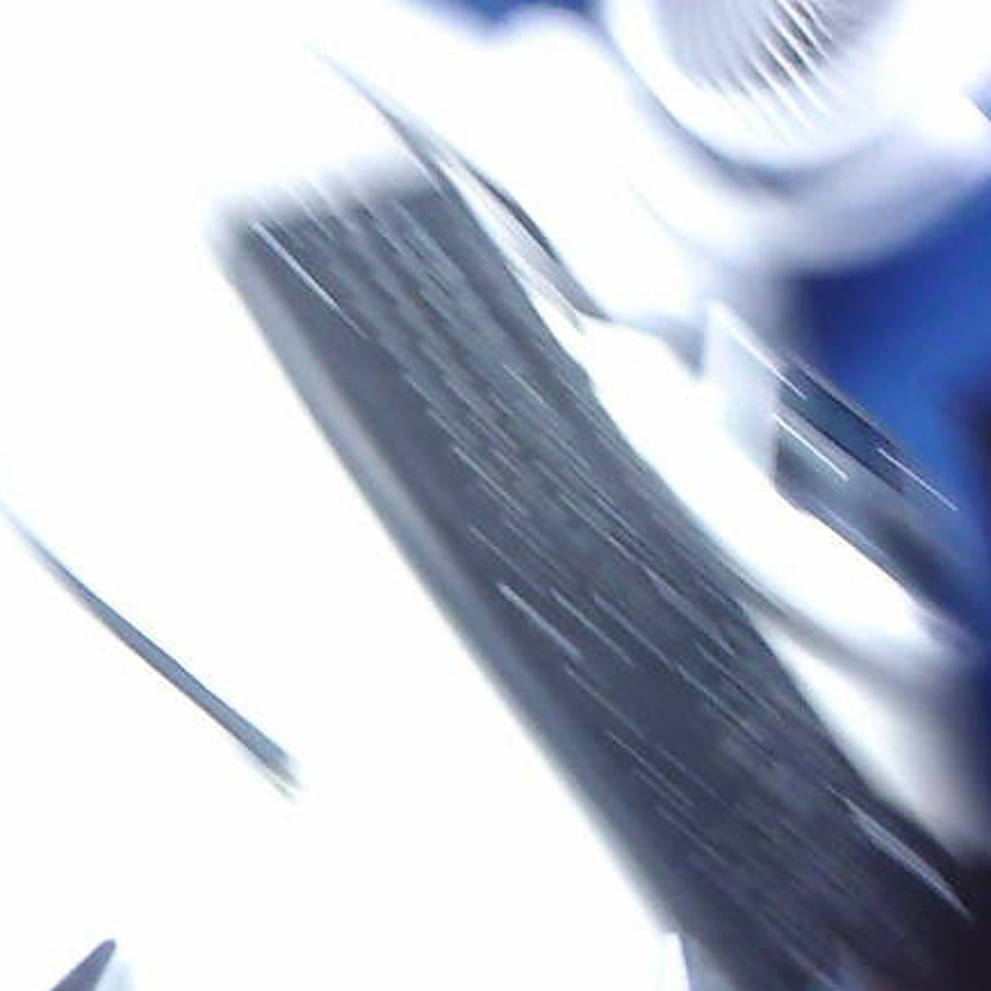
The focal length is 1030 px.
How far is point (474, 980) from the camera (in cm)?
39.8
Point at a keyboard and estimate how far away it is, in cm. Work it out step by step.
Location: (588, 591)
Endpoints: (307, 203), (854, 960)
Size in pixels = √((854 - 307)² + (960 - 203)²) = 934 px
Physical size ≈ 43.6 cm
Distance from the camera = focal length · physical size / size in pixels = 1030 · 43.6 / 934 = 48.1 cm
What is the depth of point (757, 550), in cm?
53.2
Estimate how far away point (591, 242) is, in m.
0.650
